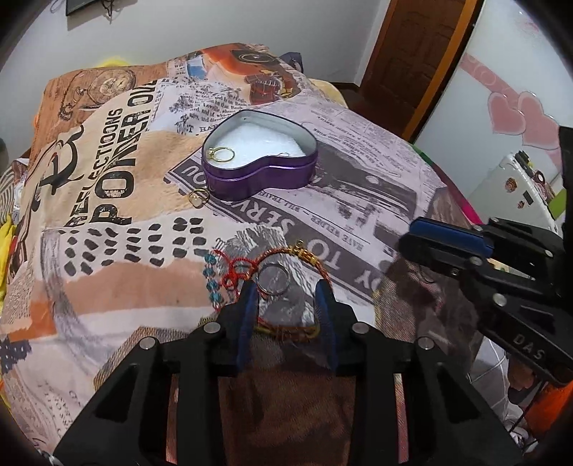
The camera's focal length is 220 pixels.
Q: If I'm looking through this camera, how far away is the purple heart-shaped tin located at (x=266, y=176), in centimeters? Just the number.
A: 17.6
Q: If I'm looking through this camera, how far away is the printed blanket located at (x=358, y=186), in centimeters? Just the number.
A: 19.8
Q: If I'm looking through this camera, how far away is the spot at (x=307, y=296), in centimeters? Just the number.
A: 13.5
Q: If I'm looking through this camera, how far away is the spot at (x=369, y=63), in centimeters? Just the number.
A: 149.7
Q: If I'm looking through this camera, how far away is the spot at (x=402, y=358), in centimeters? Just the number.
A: 6.2
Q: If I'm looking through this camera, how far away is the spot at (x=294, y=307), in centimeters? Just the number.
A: 13.0
